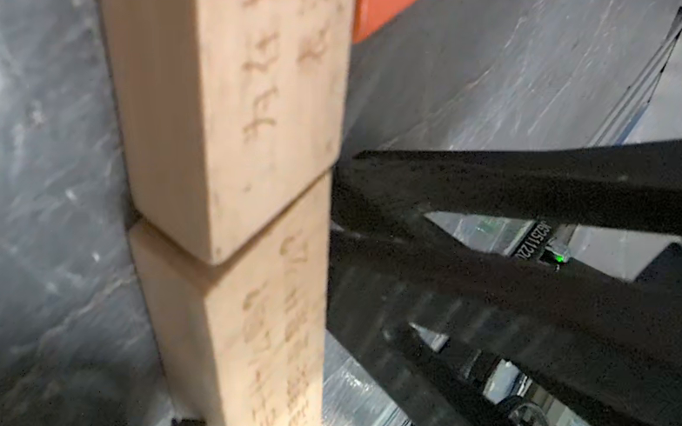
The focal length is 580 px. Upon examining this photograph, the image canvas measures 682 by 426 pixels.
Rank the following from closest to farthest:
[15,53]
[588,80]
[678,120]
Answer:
1. [15,53]
2. [588,80]
3. [678,120]

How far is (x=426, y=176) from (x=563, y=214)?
0.022 m

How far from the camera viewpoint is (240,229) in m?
0.065

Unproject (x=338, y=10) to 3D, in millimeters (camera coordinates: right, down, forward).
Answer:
(-1, -20, 63)

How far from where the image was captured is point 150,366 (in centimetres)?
8.9

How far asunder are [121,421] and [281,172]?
5.0 centimetres

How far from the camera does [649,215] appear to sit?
0.117 meters

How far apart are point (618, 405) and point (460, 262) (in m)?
0.023

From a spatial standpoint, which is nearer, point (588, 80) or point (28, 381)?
point (28, 381)

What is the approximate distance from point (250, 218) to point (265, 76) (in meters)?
0.016

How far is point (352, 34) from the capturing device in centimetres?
6.8

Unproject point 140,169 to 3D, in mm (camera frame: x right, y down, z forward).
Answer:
(-22, -4, 62)

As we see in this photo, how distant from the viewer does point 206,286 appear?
0.066m

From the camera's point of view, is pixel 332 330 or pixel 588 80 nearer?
pixel 332 330

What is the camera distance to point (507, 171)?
0.373 ft

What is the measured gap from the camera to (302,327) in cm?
9.4

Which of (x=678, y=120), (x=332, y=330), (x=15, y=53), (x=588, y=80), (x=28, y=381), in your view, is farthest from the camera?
(x=678, y=120)

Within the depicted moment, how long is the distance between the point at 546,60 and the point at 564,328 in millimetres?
159

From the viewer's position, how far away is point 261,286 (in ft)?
0.249

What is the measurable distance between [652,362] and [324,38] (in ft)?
0.170

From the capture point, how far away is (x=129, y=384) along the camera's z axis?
0.284ft

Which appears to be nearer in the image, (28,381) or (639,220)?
(28,381)

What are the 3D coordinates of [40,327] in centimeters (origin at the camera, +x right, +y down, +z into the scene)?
(-3.5, 1.3, 6.4)
